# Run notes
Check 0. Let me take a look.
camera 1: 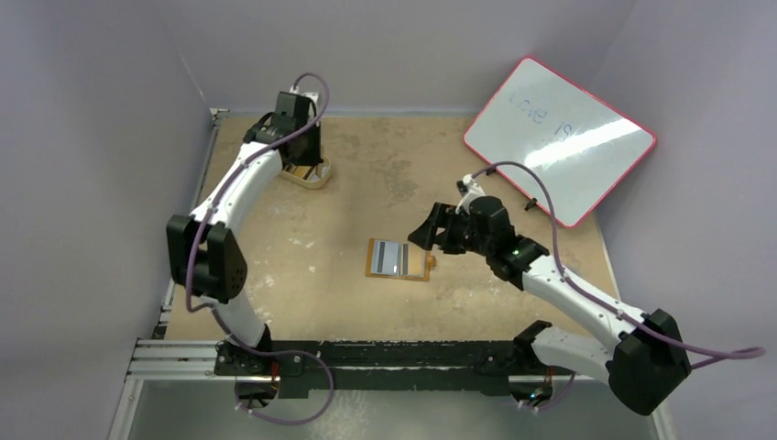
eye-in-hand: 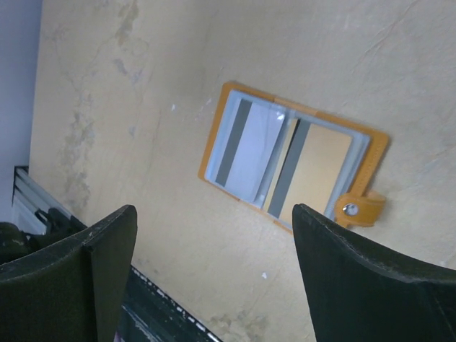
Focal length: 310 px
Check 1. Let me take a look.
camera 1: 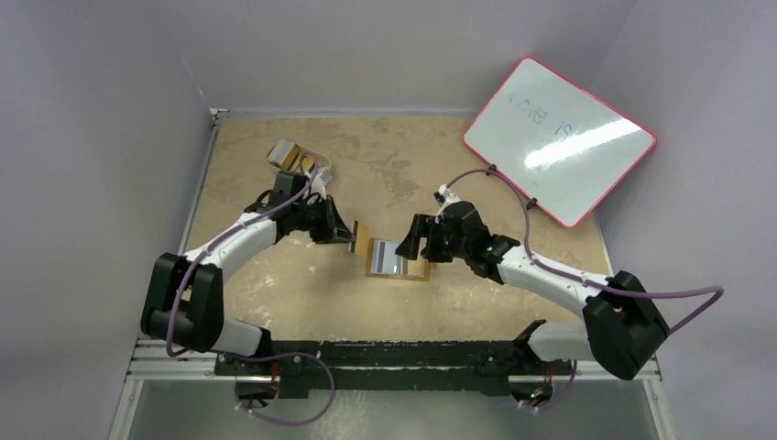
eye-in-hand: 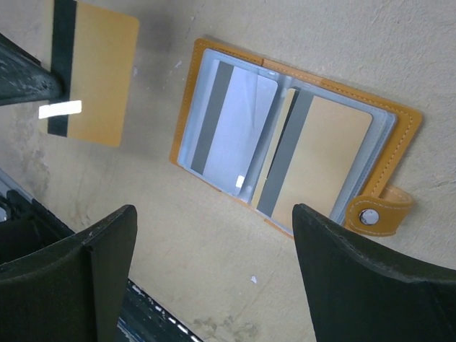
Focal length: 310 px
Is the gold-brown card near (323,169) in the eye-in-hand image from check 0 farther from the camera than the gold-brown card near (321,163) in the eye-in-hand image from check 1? yes
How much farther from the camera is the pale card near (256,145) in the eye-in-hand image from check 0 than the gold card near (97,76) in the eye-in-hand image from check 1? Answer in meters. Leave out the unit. 0.089
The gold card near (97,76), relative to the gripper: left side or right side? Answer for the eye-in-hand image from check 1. left
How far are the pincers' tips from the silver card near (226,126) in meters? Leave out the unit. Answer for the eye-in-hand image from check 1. 0.093
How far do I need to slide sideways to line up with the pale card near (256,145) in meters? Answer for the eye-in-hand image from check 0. 0.037 to the right
